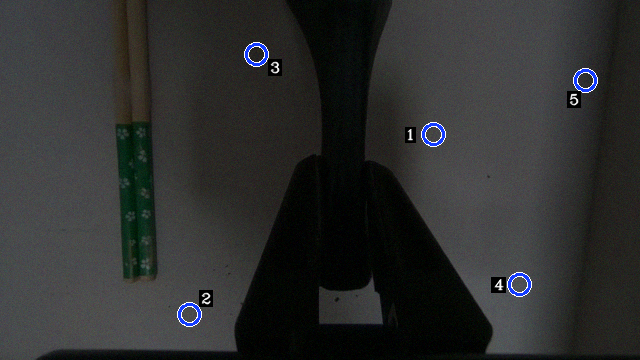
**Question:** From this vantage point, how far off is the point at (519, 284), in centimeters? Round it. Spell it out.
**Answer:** sixteen centimetres

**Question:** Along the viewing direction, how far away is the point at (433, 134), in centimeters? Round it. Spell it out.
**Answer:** fifteen centimetres

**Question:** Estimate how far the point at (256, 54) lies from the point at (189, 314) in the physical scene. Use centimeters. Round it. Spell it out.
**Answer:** thirteen centimetres

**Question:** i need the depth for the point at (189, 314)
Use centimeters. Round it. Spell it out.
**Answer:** sixteen centimetres

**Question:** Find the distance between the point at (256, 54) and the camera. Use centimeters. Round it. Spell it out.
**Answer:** fourteen centimetres

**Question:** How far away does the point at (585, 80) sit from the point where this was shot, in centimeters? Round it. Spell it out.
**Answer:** fifteen centimetres

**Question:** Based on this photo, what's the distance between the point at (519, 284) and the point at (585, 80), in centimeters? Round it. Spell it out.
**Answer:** ten centimetres

